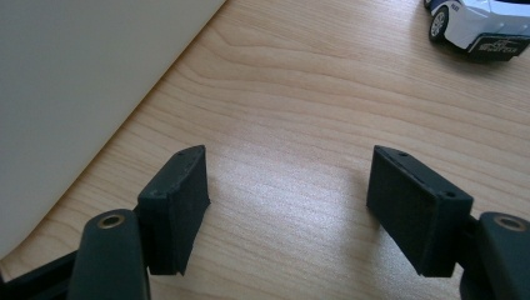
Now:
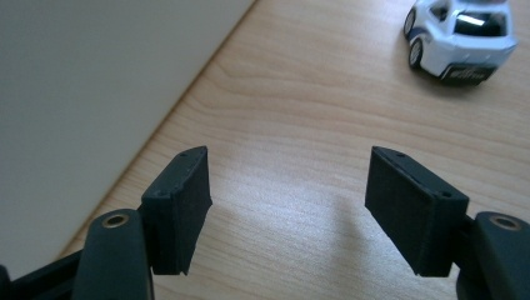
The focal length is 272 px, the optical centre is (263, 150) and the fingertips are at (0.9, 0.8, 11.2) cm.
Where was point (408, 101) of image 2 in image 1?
[427, 78]
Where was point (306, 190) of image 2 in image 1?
[312, 172]
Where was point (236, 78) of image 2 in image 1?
[236, 46]
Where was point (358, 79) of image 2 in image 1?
[372, 51]
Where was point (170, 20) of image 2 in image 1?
out of view
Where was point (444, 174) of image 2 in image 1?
[466, 159]
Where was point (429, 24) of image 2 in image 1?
out of view
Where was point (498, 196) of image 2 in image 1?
[527, 185]
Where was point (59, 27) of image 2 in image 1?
out of view
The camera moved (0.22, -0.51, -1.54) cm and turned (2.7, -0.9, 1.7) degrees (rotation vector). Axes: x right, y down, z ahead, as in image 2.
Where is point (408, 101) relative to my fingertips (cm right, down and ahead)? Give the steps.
In image 1: (427, 78)
Lens distortion: small
With the camera's turn undone = (427, 78) rotated by (-2.7, 0.9, -1.7) degrees = (429, 86)
Parallax in x = 429 - 408 = 21 px
Pixels from centre = 429 - 263 = 166 px
Depth = (focal length * move right - pixels from centre * move ahead) / parallax = (272 * 0.22 - 166 * (-1.54)) / 21 = (59.84 - (-255.64)) / 21 = 315.48 / 21 = 15.0 cm
Right of the camera = (x - centre x) * depth / focal length = (408 - 263) * 15.0 / 272 = 8.0 cm
Down from the camera = (y - centre y) * depth / focal length = (101 - 150) * 15.0 / 272 = -2.7 cm
From the fingertips = (right, down, depth) - fingertips = (8.0, -2.7, 15.0) - (0.9, 0.8, 11.2) = (7.1, -3.5, 3.8) cm
Is that point where the fingertips would close? no
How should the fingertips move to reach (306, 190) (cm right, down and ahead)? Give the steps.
In image 1: (312, 172)
Lens distortion: small, but there's too little parallax to triangulate reliably
Depth by eye ~ 12.5 cm
Right of the camera = (x - centre x) * depth / focal length = (306 - 263) * 12.5 / 272 = 2.0 cm
Down from the camera = (y - centre y) * depth / focal length = (190 - 150) * 12.5 / 272 = 1.8 cm
From the fingertips = (right, down, depth) - fingertips = (2.0, 1.8, 12.5) - (0.9, 0.8, 11.2) = (1.1, 1.0, 1.3) cm
Is that point where the fingertips would close? maybe
